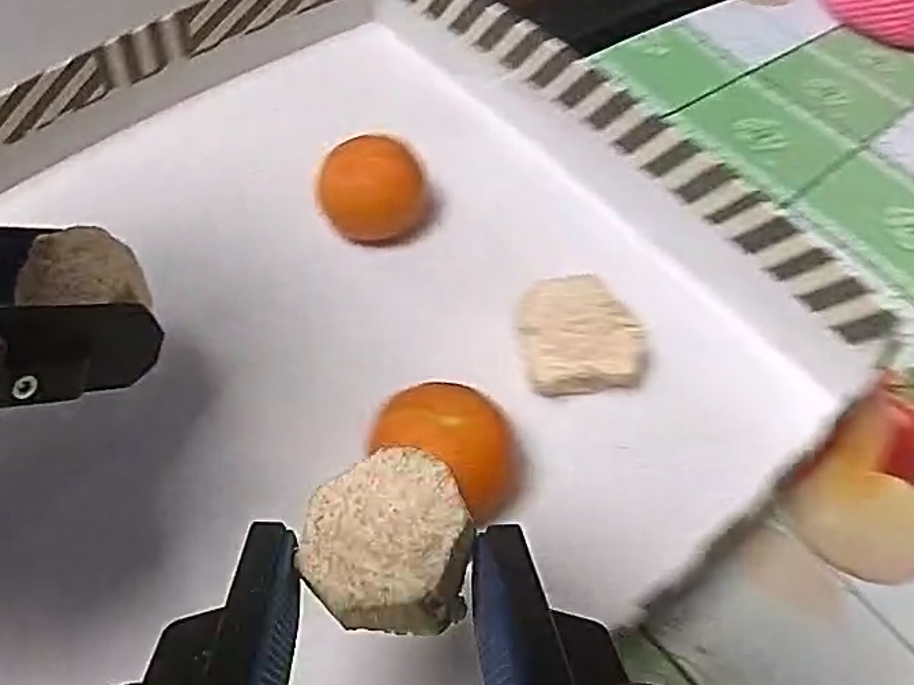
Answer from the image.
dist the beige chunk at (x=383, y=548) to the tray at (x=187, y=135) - 19.6 centimeters.
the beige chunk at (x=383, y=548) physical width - 2.4 centimeters.
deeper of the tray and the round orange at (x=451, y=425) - The tray.
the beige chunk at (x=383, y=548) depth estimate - 11.1 centimeters.
